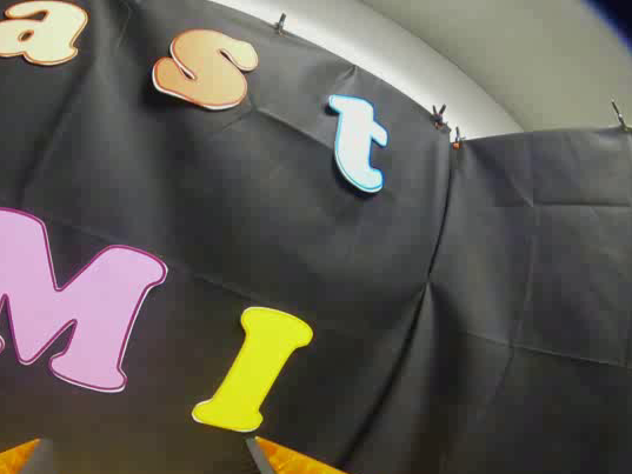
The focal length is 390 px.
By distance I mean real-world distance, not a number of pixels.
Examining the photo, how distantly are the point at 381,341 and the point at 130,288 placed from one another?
0.615m

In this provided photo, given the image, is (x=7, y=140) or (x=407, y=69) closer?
(x=7, y=140)

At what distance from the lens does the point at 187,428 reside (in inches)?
25.72

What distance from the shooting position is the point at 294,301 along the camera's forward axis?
0.769 metres

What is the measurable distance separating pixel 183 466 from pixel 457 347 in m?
0.732

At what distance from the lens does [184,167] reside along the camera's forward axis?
0.671 meters

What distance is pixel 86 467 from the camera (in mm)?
536

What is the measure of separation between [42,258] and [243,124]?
49.8 cm

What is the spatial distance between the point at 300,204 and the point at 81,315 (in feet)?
1.639

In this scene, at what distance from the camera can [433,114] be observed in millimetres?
1172

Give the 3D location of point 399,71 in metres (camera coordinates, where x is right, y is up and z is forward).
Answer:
(0.367, 0.657, 1.231)

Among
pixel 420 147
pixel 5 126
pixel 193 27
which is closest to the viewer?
pixel 5 126

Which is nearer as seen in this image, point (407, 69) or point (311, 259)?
point (311, 259)

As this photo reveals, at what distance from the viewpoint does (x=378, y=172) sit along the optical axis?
0.935 m

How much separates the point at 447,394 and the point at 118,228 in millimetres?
890

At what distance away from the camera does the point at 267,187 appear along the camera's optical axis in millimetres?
749

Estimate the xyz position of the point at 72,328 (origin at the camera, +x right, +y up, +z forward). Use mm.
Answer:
(-417, -182, 539)

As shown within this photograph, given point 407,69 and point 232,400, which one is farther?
point 407,69

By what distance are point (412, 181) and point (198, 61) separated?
629 mm

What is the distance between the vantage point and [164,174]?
2.152 ft

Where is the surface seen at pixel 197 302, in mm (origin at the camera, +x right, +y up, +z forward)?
(-218, -139, 664)

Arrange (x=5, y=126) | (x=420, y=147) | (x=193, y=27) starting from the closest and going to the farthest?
(x=5, y=126) < (x=193, y=27) < (x=420, y=147)

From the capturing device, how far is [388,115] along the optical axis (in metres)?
1.037
